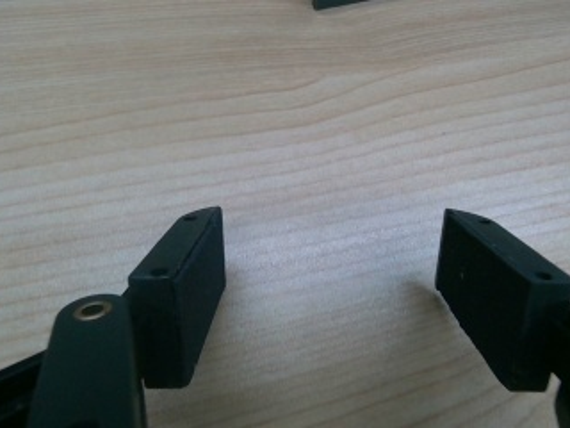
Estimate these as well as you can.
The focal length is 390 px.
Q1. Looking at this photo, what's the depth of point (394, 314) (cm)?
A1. 10.7

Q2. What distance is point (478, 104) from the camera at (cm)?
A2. 14.6

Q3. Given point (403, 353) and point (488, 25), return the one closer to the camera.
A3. point (403, 353)

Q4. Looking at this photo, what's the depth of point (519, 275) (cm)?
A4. 6.6

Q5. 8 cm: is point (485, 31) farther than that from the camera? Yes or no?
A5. yes

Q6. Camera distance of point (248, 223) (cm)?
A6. 12.0

